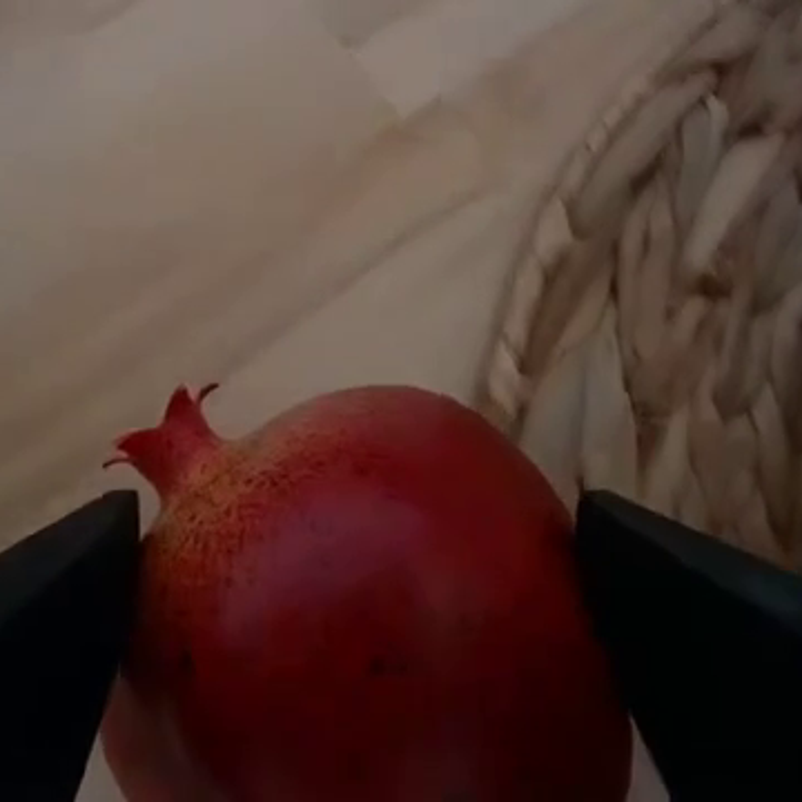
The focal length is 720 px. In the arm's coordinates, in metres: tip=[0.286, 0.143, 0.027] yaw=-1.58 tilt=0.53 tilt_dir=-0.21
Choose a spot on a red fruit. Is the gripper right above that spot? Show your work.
Red fruit: pixel (366, 664)
Where the gripper would land: (370, 529)
Error right in the picture ≈ -0.006 m
Error up in the picture ≈ -0.015 m
Picture right, in the arm's axes = (cos(yaw), sin(yaw)) = (cos(-1.58), sin(-1.58)) = (-0.009, -1.000)
Picture up, in the arm's axes = (-sin(yaw), cos(yaw)) = (1.000, -0.009)
Move = error right × picture right + error up × picture up = -0.006 × (-0.009, -1.000) + (-0.015) × (1.000, -0.009) = (-0.015, 0.006) m
Goal = tip + move = (0.286, 0.143) + (-0.015, 0.006) = (0.271, 0.149) m
Distance to move = √((-0.015)² + 0.006²) = 0.016 m
Lined up (within 0.02 m)? 0.016 < 0.02, so yes
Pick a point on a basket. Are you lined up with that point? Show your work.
Basket: pixel (760, 279)
Where the gripper would land: (370, 529)
Error right in the picture ≈ 0.087 m
Error up in the picture ≈ 0.051 m
Picture right, in the arm's axes = (cos(yaw), sin(yaw)) = (cos(-1.58), sin(-1.58)) = (-0.009, -1.000)
Picture up, in the arm's axes = (-sin(yaw), cos(yaw)) = (1.000, -0.009)
Move = error right × picture right + error up × picture up = 0.087 × (-0.009, -1.000) + 0.051 × (1.000, -0.009) = (0.050, -0.087) m
Goal = tip + move = (0.286, 0.143) + (0.050, -0.087) = (0.336, 0.056) m
Distance to move = √(0.050² + (-0.087)²) = 0.100 m
Lined up (within 0.02 m)? 0.100 ≥ 0.02, so no
